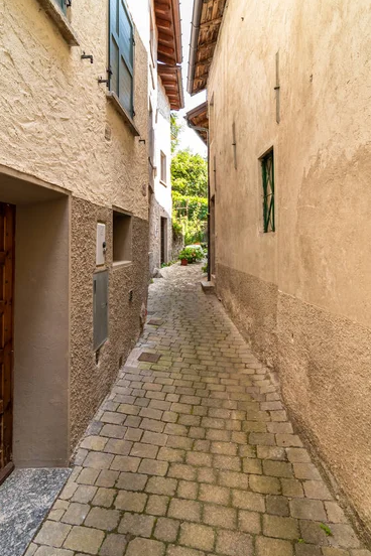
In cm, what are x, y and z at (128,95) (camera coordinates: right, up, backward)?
(-81, 261, -422)

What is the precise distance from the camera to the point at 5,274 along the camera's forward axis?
7.77 feet

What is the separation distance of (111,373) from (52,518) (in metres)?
1.75

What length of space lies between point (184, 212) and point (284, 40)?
18.5 m

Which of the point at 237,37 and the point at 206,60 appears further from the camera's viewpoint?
the point at 206,60

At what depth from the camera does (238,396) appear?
3.67 meters

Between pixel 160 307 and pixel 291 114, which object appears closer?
pixel 291 114

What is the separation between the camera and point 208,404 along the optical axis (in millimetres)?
3486

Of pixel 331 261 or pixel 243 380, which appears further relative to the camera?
pixel 243 380

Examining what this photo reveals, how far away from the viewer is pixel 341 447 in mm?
2187

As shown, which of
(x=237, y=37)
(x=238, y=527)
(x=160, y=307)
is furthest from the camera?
(x=160, y=307)

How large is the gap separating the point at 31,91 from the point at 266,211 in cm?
345

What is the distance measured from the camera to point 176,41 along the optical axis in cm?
1060

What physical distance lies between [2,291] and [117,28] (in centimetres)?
346

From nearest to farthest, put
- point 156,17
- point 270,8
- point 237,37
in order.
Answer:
point 270,8
point 237,37
point 156,17

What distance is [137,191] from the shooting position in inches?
199

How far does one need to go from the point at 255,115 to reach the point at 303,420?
4287 millimetres

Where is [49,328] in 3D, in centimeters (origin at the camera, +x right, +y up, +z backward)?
(-112, -42, -247)

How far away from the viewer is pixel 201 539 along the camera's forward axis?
1942 millimetres

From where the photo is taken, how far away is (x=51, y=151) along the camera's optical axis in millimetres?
2186

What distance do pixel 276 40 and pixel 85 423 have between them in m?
4.83

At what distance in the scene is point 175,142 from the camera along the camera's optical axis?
73.3 ft

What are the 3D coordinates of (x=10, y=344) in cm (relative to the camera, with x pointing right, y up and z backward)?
(-144, -55, -245)
